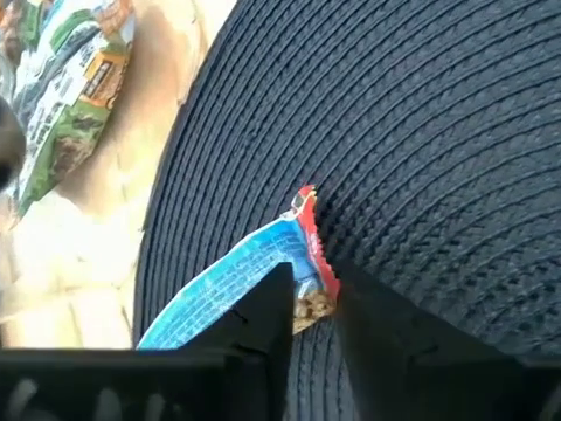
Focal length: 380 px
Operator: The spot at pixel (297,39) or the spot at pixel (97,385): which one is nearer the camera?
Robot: The spot at pixel (97,385).
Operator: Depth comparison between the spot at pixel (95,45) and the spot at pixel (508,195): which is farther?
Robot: The spot at pixel (95,45).
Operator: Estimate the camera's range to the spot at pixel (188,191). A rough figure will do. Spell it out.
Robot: Six inches.
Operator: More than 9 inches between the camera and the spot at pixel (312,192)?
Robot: No.
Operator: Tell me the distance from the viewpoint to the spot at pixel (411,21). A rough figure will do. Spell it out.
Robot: Four inches.
